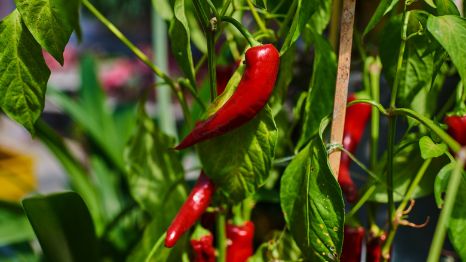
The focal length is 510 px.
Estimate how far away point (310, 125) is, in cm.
43.9
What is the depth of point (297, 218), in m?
0.409
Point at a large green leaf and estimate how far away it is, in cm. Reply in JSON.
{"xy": [319, 88], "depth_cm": 43.4}
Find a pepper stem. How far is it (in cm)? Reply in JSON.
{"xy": [241, 30], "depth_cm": 36.8}
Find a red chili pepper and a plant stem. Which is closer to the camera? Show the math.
Red chili pepper: pixel (351, 143), depth ~ 54.3 cm
Plant stem: pixel (390, 180), depth ~ 40.6 cm
Depths: 40.6 < 54.3
Closer to the camera: plant stem
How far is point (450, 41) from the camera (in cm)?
33.2
